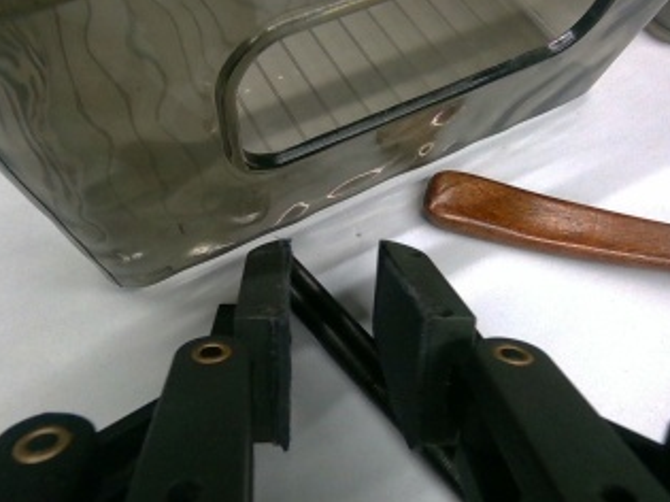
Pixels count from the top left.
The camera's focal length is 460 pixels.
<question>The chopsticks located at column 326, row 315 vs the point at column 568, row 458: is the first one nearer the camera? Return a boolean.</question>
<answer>False</answer>
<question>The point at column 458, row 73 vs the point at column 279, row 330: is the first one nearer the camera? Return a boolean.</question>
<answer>False</answer>
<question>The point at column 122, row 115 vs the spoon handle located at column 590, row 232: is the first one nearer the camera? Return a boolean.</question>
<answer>True</answer>
